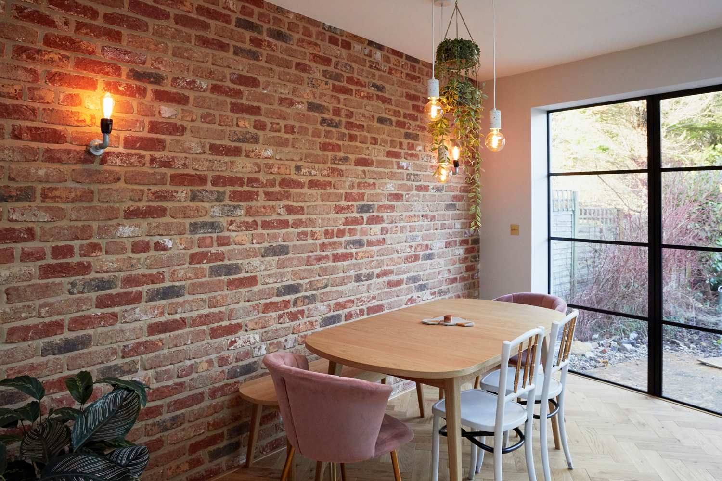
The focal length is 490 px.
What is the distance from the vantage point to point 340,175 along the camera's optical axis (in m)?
3.32

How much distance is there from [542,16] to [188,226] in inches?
96.6

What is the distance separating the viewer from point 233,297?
8.88 ft

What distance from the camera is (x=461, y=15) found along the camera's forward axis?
298cm

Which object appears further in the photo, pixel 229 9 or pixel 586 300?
pixel 586 300

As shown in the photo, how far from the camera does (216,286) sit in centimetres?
263

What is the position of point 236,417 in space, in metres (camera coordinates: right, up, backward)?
(-0.71, -1.01, -2.76)

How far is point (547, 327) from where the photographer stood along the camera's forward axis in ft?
8.55

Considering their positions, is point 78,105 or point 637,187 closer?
point 78,105

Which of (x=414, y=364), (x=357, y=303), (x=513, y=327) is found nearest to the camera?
(x=414, y=364)

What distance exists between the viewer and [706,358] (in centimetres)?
351

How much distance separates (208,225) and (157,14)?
1.05m

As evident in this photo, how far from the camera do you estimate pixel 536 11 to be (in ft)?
9.58

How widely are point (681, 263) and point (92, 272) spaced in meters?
3.87

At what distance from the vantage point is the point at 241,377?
277 centimetres

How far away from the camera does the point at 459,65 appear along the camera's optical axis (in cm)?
278

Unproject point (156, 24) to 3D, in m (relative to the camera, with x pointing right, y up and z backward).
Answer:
(-0.99, 1.05, -2.35)

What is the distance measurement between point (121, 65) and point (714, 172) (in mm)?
3801

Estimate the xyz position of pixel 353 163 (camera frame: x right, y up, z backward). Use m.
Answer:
(-0.06, 0.54, -3.41)

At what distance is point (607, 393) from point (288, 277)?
2.70 metres

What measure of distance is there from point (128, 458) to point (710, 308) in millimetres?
3759

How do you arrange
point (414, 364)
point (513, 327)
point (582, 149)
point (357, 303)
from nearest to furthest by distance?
point (414, 364)
point (513, 327)
point (357, 303)
point (582, 149)

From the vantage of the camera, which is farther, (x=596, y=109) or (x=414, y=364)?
(x=596, y=109)
